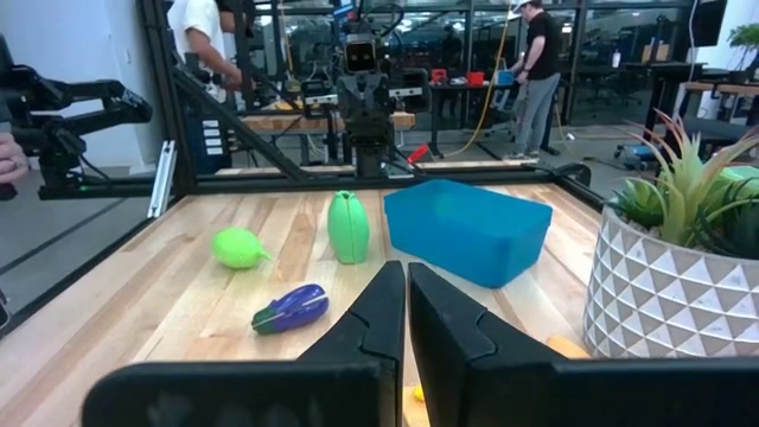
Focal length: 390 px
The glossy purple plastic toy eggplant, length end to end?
Probably 7.2 cm.
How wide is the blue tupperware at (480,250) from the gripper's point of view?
19.5 cm
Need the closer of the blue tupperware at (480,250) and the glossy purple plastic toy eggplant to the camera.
The glossy purple plastic toy eggplant sits closer.
